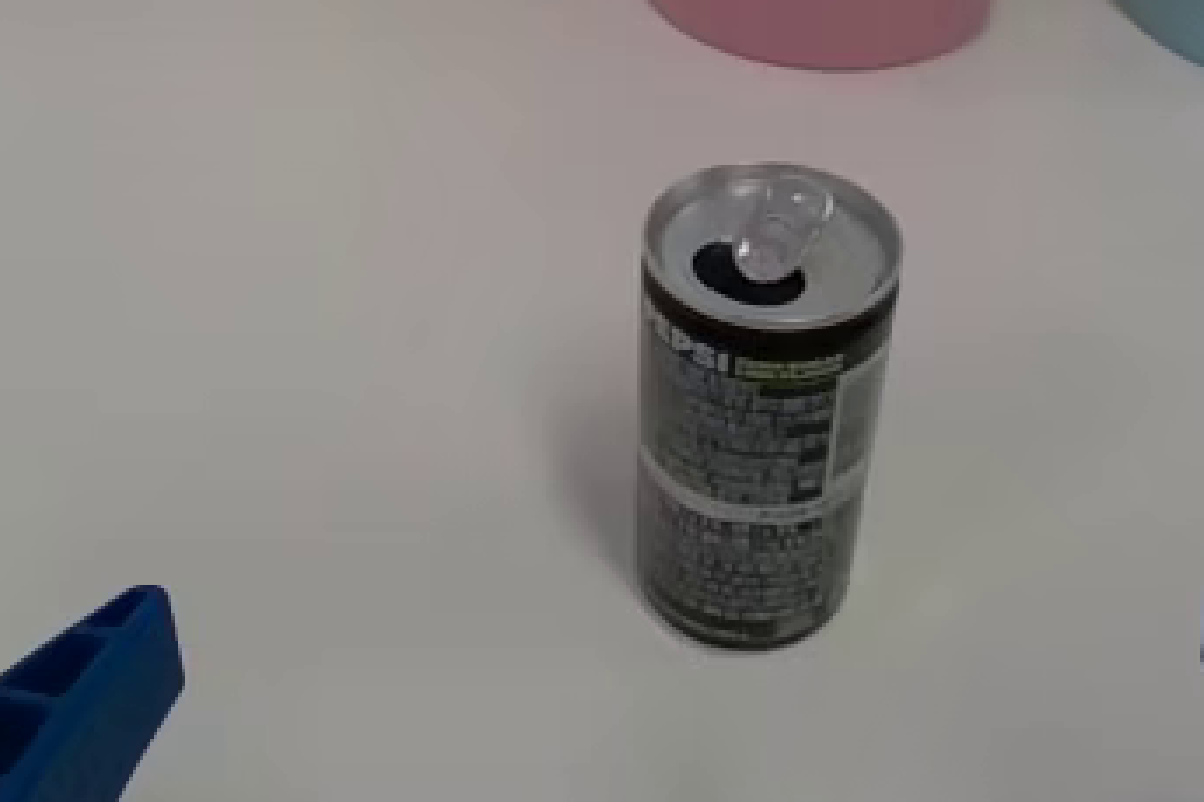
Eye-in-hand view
Prompt: Does the can stretch wider than 1 inch? Reply YES or NO.
Response: YES

Prompt: Next: overall length of the can.
Response: 4.4 inches

